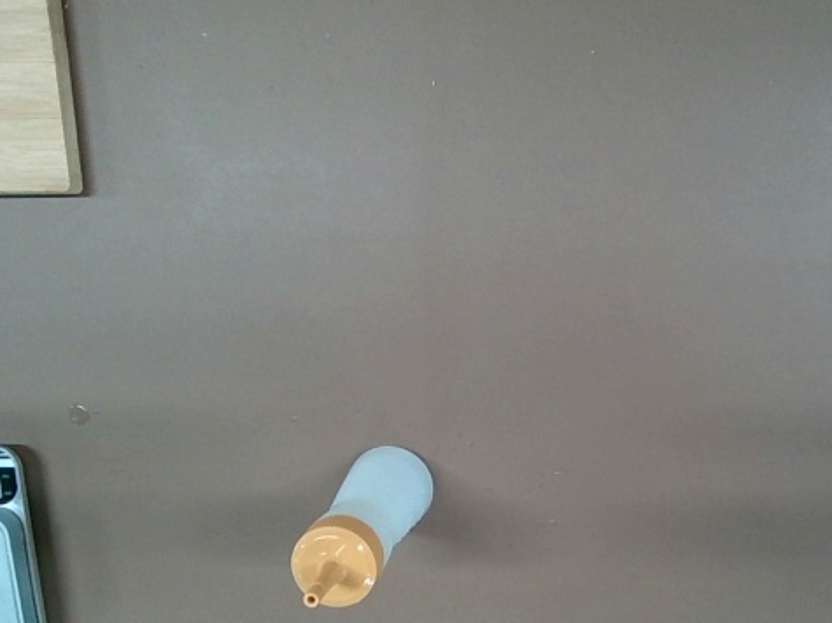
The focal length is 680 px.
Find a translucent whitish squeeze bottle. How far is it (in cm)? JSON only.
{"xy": [338, 557], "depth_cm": 40.2}
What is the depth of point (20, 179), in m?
0.52
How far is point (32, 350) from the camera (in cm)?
55.6
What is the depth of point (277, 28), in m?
0.50
